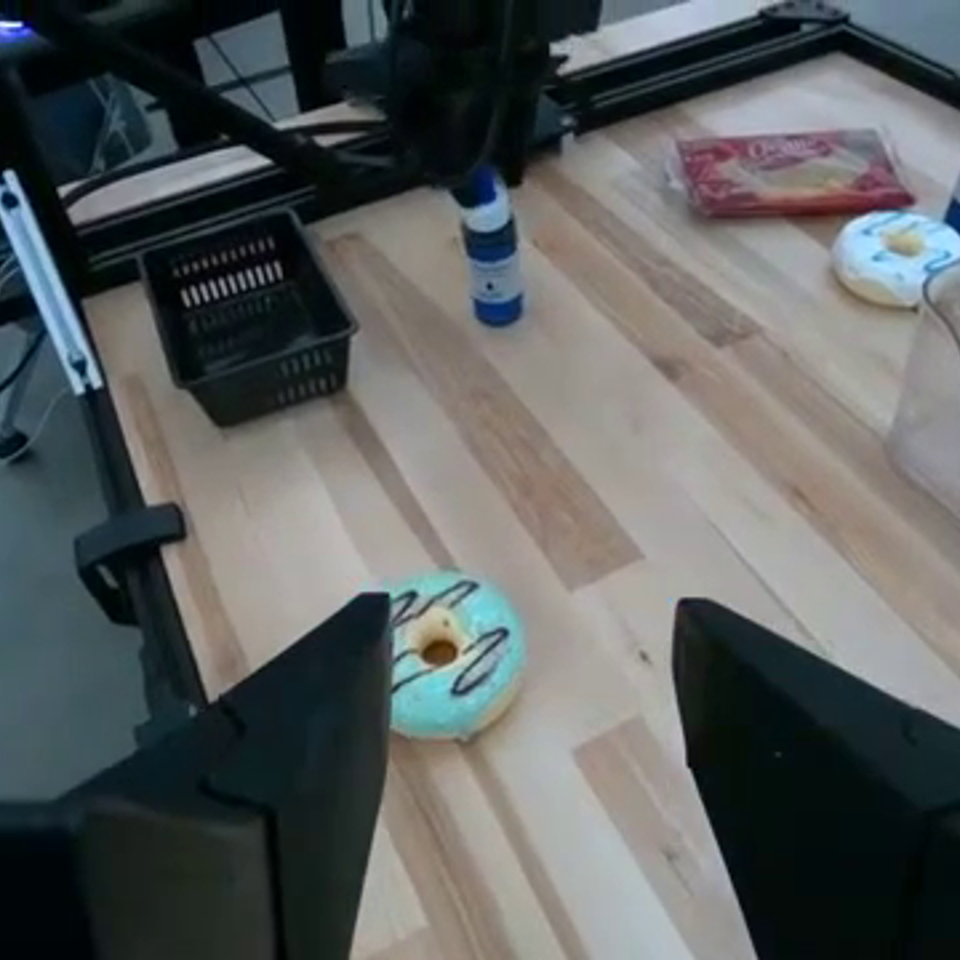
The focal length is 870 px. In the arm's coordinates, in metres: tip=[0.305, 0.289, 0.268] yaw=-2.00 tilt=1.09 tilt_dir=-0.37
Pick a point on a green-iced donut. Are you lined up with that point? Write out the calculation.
Green-iced donut: at (457, 628)
Going straight down, the gripper lands: below the picture
Error right in the picture ≈ -0.039 m
Error up in the picture ≈ 0.162 m
Picture right, in the arm's axes = (cos(yaw), sin(yaw)) = (cos(-2.00), sin(-2.00)) = (-0.416, -0.909)
Picture up, in the arm's axes = (-sin(yaw), cos(yaw)) = (0.909, -0.416)
Move = error right × picture right + error up × picture up = -0.039 × (-0.416, -0.909) + 0.162 × (0.909, -0.416) = (0.163, -0.032) m
New position = tip + move = (0.305, 0.289) + (0.163, -0.032) = (0.468, 0.257) m
Length of the move = √(0.163² + (-0.032)²) = 0.166 m
Lined up (within 0.02 m)? 0.166 ≥ 0.02, so no
